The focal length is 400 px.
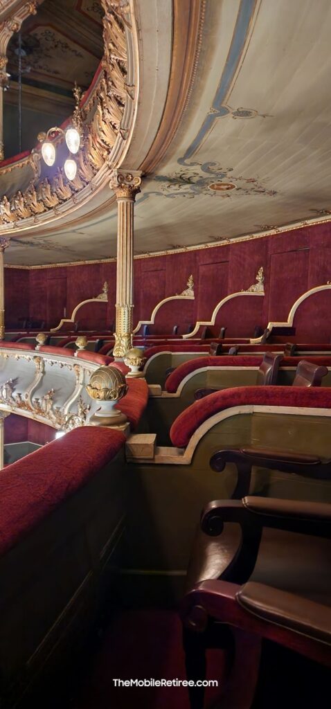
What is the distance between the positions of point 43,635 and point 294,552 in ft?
2.56

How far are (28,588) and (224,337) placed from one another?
354 inches

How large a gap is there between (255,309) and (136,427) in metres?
7.58

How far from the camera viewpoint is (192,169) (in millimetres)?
4895

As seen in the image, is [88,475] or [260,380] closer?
[88,475]

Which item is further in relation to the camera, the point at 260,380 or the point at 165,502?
the point at 260,380

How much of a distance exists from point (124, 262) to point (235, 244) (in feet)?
16.1

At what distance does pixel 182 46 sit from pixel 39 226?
5.77 m

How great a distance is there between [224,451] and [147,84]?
9.69 ft

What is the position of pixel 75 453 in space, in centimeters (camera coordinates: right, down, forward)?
(-28, 31, 121)

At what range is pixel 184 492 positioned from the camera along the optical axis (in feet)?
5.76

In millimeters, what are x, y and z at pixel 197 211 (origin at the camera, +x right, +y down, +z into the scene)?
(554, -2513, 6945)

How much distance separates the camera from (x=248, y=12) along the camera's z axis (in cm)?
236

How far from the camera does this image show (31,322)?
45.3 ft

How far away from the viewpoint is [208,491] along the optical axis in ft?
5.75

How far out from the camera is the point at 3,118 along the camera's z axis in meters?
11.0

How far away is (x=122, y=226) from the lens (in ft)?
16.8

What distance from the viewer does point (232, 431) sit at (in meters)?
1.75

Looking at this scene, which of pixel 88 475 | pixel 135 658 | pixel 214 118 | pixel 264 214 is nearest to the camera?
pixel 88 475

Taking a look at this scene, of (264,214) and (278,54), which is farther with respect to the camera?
(264,214)

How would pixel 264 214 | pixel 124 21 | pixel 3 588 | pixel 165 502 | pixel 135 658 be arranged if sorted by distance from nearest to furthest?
pixel 3 588 → pixel 135 658 → pixel 165 502 → pixel 124 21 → pixel 264 214

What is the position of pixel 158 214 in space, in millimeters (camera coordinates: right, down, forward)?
(-131, -2522, 7145)

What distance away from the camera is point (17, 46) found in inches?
408
